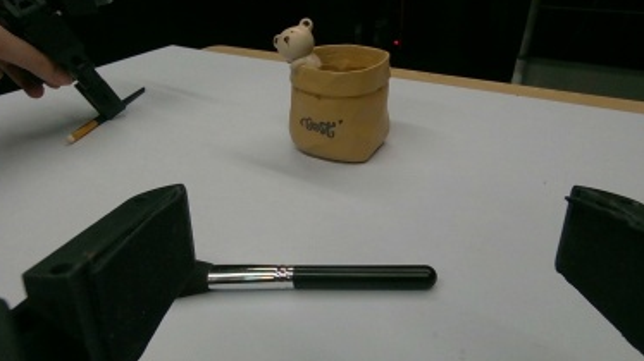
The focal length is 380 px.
<question>Could a parallel gripper set to 3 centimeters close around the tan pot?</question>
<answer>no</answer>
<question>how far away is the tan pot from the camera in this shot
[cm] Digits only.</question>
<answer>27.8</answer>
<question>Can you tell how far the small bear is from the camera (cm)? Digits only.</question>
<answer>26.7</answer>
